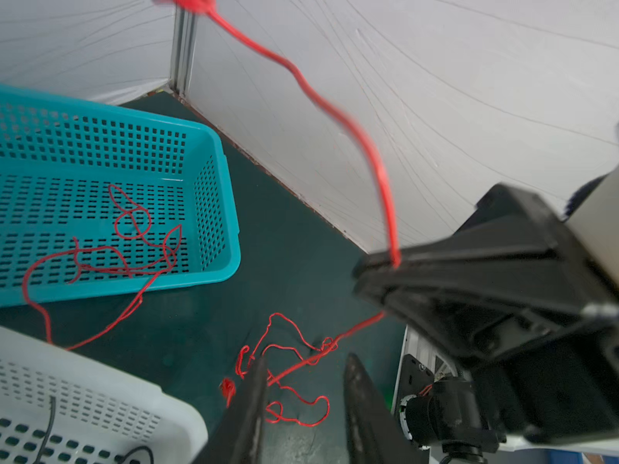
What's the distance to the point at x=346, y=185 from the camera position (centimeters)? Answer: 60.6
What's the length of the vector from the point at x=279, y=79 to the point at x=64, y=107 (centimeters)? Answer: 35.8
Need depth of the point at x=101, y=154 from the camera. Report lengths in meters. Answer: 0.394
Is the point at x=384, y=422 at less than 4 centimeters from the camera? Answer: no
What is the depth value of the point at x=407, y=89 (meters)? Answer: 0.448
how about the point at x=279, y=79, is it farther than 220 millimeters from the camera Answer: yes
